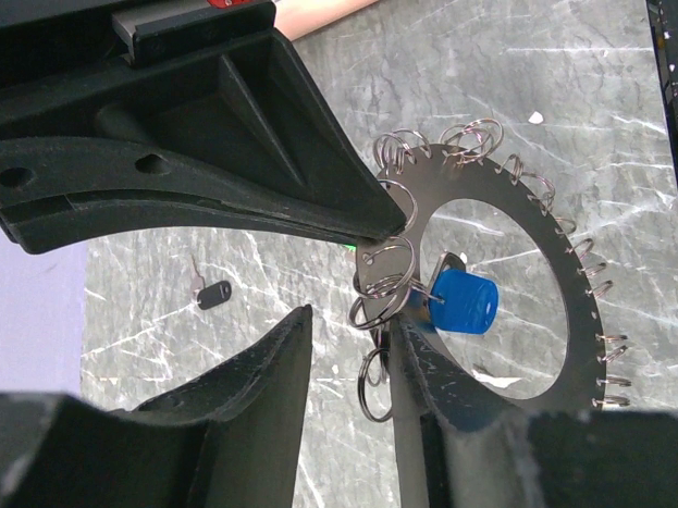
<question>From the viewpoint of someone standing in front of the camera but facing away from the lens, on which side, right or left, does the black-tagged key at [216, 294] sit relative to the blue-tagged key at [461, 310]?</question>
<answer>Left.</answer>
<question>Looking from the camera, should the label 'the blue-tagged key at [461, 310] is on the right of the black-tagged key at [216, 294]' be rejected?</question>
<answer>No.</answer>
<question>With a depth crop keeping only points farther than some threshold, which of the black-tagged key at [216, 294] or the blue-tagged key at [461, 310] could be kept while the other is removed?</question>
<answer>The black-tagged key.</answer>
